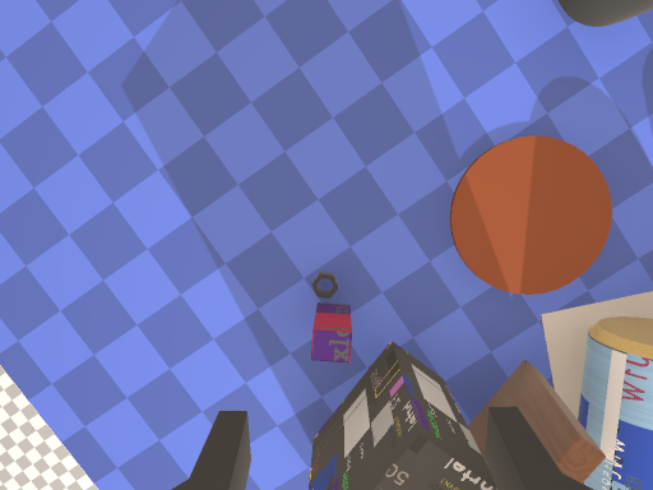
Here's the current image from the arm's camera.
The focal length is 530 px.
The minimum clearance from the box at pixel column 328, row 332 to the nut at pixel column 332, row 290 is 0.4 cm.
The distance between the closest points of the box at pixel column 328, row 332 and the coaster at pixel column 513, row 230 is 6.6 cm.
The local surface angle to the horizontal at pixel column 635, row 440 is 41°.
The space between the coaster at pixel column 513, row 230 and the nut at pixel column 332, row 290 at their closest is 6.7 cm.
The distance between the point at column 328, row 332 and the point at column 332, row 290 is 4.7 cm.
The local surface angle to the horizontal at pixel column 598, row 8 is 87°.
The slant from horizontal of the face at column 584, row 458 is 15°.
